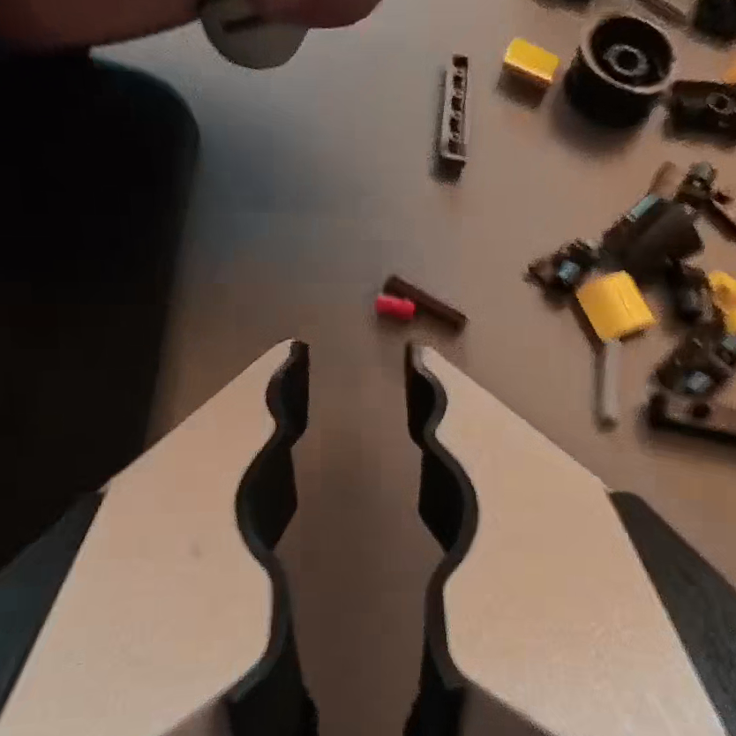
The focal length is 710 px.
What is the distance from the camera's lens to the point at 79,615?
0.075 metres

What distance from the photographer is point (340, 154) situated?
214 mm

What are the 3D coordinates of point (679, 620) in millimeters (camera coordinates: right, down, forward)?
(34, 28, 74)

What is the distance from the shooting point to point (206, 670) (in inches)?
2.71

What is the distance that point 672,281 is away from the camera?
0.207m

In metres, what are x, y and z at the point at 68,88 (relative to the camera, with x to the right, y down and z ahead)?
(-0.077, -0.071, 0.191)

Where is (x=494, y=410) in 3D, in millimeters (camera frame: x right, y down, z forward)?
(20, 8, 112)

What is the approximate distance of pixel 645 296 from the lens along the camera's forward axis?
0.678 ft

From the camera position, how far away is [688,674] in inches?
2.69

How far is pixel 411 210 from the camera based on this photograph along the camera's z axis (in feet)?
0.686

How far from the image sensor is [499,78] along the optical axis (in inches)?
9.17

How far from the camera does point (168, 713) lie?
0.065 metres
